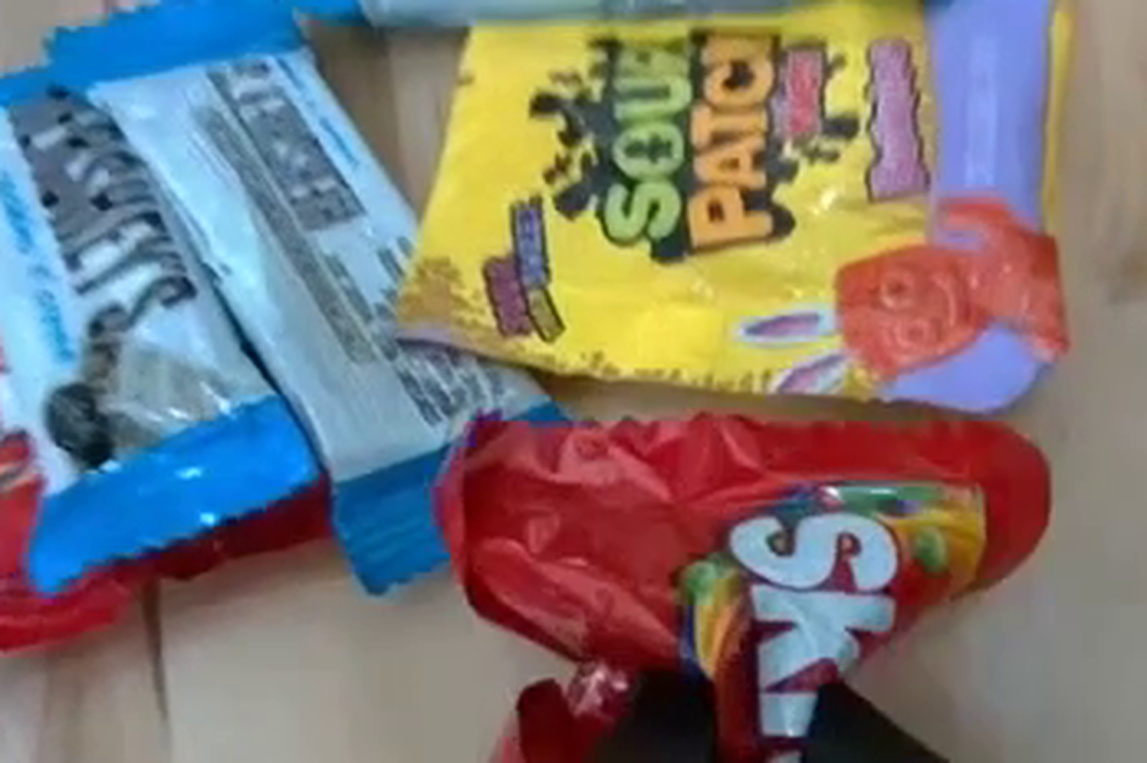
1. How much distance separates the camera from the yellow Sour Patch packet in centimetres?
13.6cm
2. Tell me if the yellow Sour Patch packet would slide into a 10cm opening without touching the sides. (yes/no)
yes
